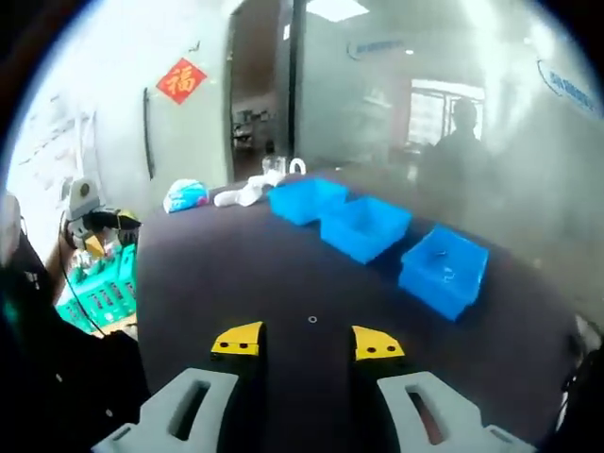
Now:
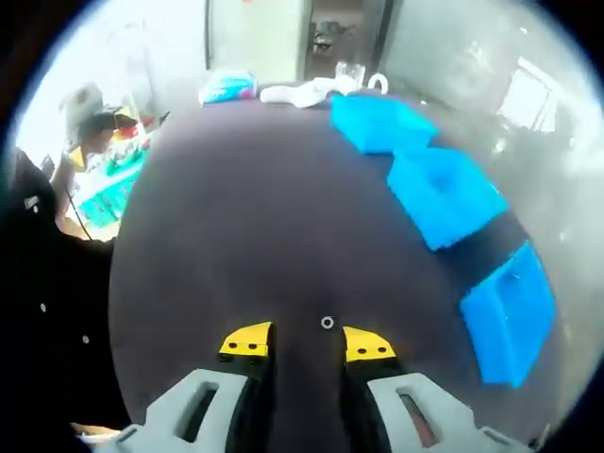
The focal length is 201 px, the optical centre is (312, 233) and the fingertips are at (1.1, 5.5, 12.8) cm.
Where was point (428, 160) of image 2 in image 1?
[345, 212]
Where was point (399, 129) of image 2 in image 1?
[321, 198]
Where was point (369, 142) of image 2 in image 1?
[302, 217]
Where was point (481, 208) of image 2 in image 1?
[392, 226]
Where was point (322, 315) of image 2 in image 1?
[307, 316]
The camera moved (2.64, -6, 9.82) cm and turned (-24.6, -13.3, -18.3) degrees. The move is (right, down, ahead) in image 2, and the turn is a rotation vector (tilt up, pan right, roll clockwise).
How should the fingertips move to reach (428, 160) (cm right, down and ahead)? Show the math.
In image 1: (345, 212)
Lens distortion: too large to triangulate
Depth by eye ~ 22.3 cm
Right of the camera ~ 15.7 cm
Down from the camera ~ -9.7 cm
Offset = (right, down, depth) - fingertips = (15.7, -9.7, 22.3) - (1.1, 5.5, 12.8) = (14.6, -15.2, 9.5) cm
If I closed now, would that point be between the fingertips? no
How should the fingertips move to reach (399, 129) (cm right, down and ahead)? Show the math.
In image 1: (321, 198)
Lens distortion: too large to triangulate
Depth by eye ~ 24.6 cm
Right of the camera ~ 12.9 cm
Down from the camera ~ -15.2 cm
Offset = (right, down, depth) - fingertips = (12.9, -15.2, 24.6) - (1.1, 5.5, 12.8) = (11.8, -20.7, 11.8) cm
If I closed now, would that point be between the fingertips? no
